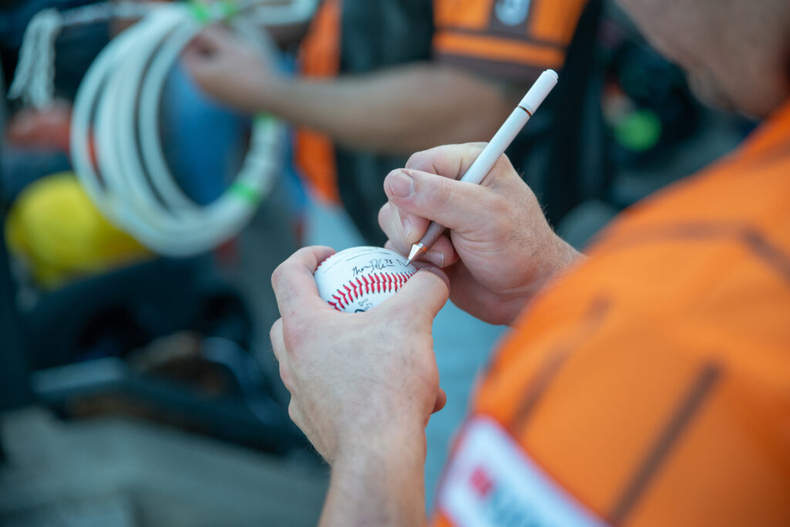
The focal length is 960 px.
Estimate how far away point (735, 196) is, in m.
0.493
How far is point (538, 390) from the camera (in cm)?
48.7
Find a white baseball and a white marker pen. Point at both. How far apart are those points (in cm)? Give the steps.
White baseball: at (361, 277), depth ~ 63.2 cm
White marker pen: at (494, 150), depth ~ 61.9 cm
Gap across the image ~ 11.9 cm
Depth gap = 63.2 - 61.9 = 1.3 cm
Straight-line distance = sqrt(gap across the image**2 + depth gap**2) = sqrt(11.9**2 + 1.3**2) = 12.0 cm
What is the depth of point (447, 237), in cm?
64.9
